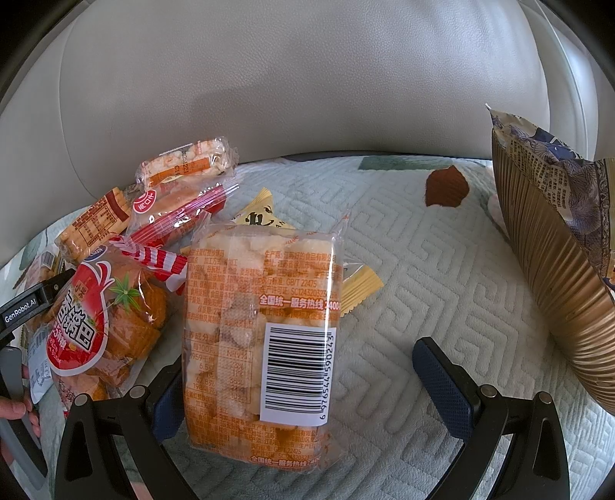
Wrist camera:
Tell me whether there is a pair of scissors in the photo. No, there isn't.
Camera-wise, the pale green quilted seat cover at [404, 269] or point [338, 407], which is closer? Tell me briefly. point [338, 407]
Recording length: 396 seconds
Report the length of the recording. The recording is 396 seconds long.
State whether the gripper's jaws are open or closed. The gripper's jaws are open.
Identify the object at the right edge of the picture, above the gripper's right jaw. It is a gold-brown pleated container or bag with a printed, newspaper-like lining.
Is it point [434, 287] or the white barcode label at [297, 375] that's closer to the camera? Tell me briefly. Pretty sure it's the white barcode label at [297, 375].
